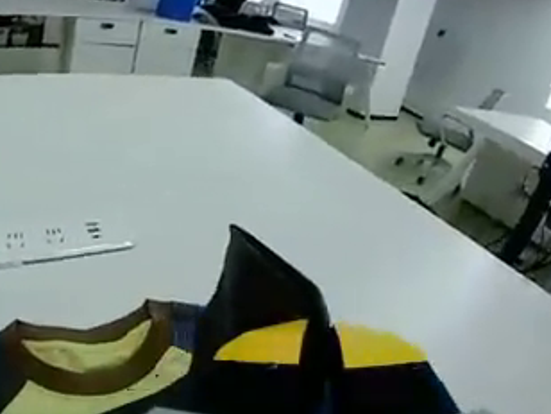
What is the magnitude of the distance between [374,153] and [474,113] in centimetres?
130.0

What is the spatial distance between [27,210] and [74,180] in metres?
0.084

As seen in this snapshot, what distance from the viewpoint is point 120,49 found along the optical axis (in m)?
1.909

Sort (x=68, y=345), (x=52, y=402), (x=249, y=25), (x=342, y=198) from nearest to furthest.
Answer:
(x=52, y=402), (x=68, y=345), (x=342, y=198), (x=249, y=25)

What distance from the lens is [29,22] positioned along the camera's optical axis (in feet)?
11.086

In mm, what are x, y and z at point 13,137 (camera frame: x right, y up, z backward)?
(-388, 88, -450)

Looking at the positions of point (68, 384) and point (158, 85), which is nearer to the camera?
point (68, 384)

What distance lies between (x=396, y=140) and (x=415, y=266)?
3.529 metres

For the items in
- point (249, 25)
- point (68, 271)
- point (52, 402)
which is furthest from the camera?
point (249, 25)

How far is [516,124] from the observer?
2.099 m

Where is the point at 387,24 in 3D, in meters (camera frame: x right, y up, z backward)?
(1.208, 1.998, -3.678)

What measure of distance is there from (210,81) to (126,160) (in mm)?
526

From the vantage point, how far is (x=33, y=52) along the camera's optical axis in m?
3.344

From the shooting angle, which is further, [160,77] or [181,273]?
[160,77]

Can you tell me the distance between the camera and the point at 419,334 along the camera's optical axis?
1.105ft

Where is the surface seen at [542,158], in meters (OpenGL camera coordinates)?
(1.262, 0.201, -1.457)

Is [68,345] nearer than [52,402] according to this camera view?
No

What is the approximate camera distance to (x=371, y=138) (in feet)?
11.641

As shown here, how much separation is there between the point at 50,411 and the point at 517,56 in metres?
5.080

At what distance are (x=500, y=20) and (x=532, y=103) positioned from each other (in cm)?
115.2

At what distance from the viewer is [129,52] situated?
195.5cm

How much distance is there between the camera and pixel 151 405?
0.216 meters

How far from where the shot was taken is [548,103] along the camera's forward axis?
3542mm
